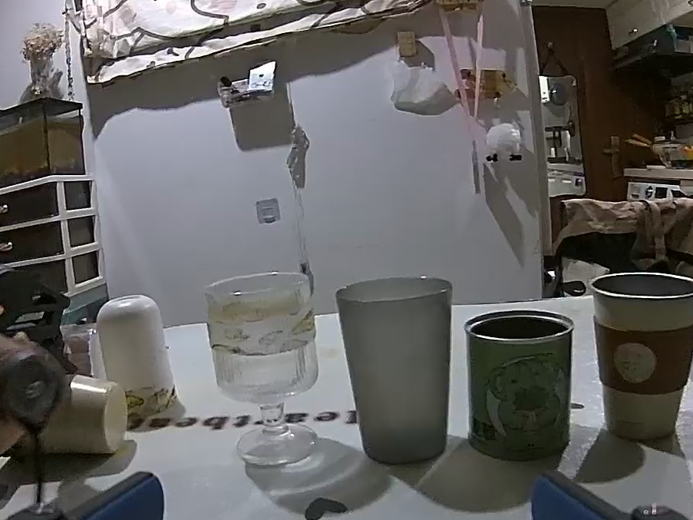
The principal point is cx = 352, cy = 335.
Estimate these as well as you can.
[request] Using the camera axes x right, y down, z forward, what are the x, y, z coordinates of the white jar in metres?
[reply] (-0.192, 0.014, 0.477)
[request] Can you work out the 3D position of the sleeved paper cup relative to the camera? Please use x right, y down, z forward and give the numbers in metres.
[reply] (0.185, 0.010, 0.330)
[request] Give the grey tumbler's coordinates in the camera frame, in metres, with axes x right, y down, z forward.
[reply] (0.028, 0.019, 0.351)
